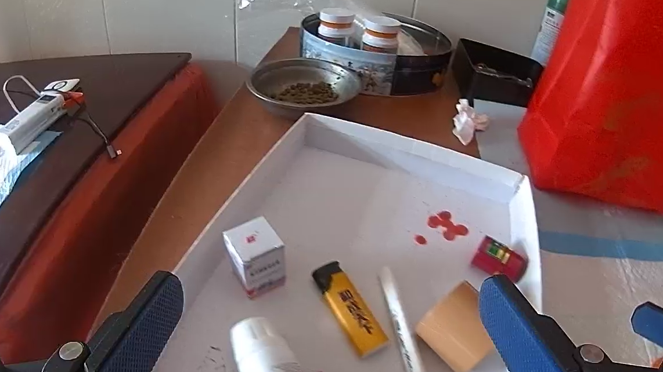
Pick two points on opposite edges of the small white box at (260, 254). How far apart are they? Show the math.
Physical size ~ 3.8 cm
Endpoints: (233, 267), (283, 244)
Size in the image = sqrt((283 - 233)**2 + (267 - 244)**2) = 55 px
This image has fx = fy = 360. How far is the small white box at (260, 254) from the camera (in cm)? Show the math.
Distance = focal length * physical size / size in the image = 360 * 3.8 / 55 = 24.9 cm
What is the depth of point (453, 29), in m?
0.69
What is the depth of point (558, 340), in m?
0.07
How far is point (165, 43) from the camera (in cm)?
78.5
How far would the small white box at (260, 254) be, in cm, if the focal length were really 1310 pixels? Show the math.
Distance = focal length * physical size / size in the image = 1310 * 3.8 / 55 = 90.5 cm
